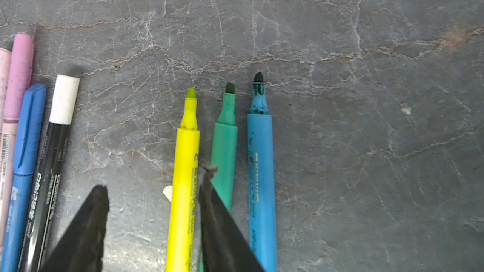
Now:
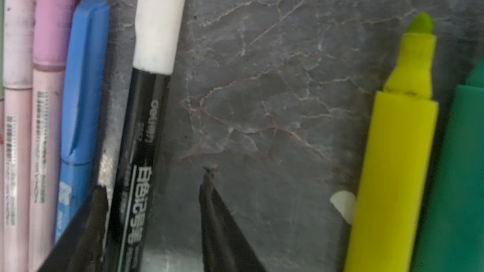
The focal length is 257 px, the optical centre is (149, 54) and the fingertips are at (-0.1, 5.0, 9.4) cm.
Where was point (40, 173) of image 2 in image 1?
[1, 181]
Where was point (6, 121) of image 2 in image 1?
out of view
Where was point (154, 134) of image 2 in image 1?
[64, 156]
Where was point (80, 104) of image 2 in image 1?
[25, 140]
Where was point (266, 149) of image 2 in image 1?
[128, 164]
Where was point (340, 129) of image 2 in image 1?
[165, 150]
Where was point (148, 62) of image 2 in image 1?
[57, 118]
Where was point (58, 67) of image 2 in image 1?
[15, 120]
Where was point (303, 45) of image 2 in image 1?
[145, 105]
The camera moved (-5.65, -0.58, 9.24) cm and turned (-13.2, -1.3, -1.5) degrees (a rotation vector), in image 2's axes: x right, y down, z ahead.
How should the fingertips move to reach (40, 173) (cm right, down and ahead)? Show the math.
Same point in image 1: (1, 181)
Lens distortion: small
Corrected for the turn = (1, 181) rotated by (13.2, 1.3, 1.5) degrees = (17, 109)
Shift in y = 109 - 173 = -64 px
Pixels from centre = 109 - 54 = 55 px
Depth = (focal length * move down - pixels from centre * move ahead) / shift = (257 * (-0.58) - 55 * 9.24) / (-64) = (-149.06 - 508.2) / (-64) = -657.26 / (-64) = 10.3 cm
Right of the camera ≈ -4.4 cm
Down from the camera ≈ 4.5 cm
From the fingertips = (right, down, depth) - fingertips = (-4.4, 4.5, 10.3) - (-0.1, 5.0, 9.4) = (-4.3, -0.5, 0.9) cm
Between the fingers? maybe
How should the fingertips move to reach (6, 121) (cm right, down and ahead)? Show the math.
Same point in image 1: out of view, so can't triangulate
Depth ≈ 9.8 cm
Right of the camera ≈ -5.5 cm
Down from the camera ≈ 2.4 cm
From the fingertips = (right, down, depth) - fingertips = (-5.5, 2.4, 9.8) - (-0.1, 5.0, 9.4) = (-5.4, -2.6, 0.4) cm
Between the fingers? no
